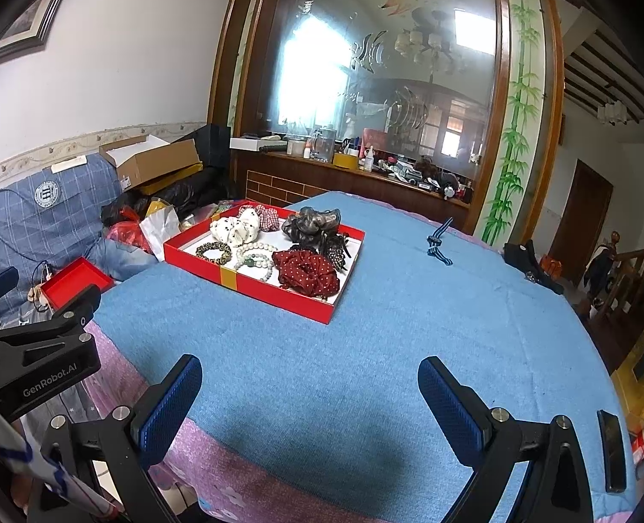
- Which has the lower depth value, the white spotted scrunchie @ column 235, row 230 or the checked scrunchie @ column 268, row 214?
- The closer one is the white spotted scrunchie.
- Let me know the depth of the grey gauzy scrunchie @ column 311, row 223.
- Looks like 17.1 inches.
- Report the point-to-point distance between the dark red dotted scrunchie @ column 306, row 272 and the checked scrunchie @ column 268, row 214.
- My estimate is 7.8 inches.
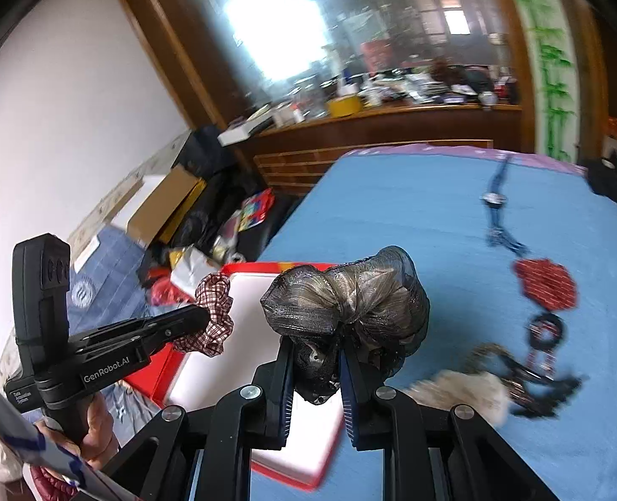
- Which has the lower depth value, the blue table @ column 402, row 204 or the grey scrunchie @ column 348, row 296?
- The closer one is the grey scrunchie.
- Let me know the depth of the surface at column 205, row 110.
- Looks like 48.2 inches.
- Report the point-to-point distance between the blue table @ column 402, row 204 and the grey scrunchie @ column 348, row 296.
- My estimate is 15.0 inches.
